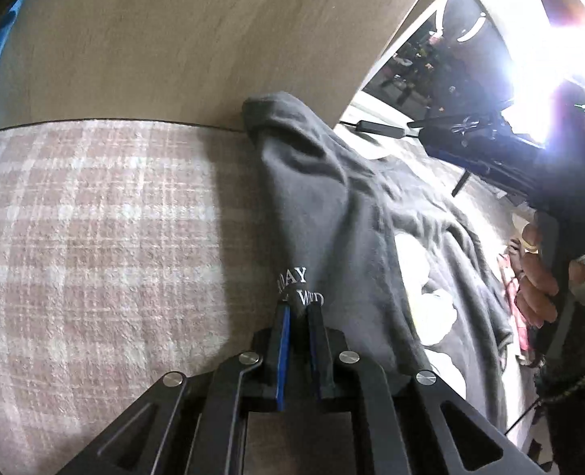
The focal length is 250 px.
What depth would a depth sensor at the camera report for the dark grey T-shirt @ [352, 220]?
(a) 7 cm
(b) 15 cm
(c) 32 cm
=> (b)
What distance separates the wooden board @ [182, 43] from the camera?
(a) 11 cm
(b) 7 cm
(c) 17 cm
=> (a)
In terms of distance to the camera, which is greater: the spot at pixel [224, 82] or the spot at pixel [352, 367]?
(a) the spot at pixel [224, 82]
(b) the spot at pixel [352, 367]
=> (a)
Give me the range from the camera to the spot at pixel [116, 314].
(a) 11 cm
(b) 18 cm
(c) 29 cm
(d) 6 cm
=> (a)
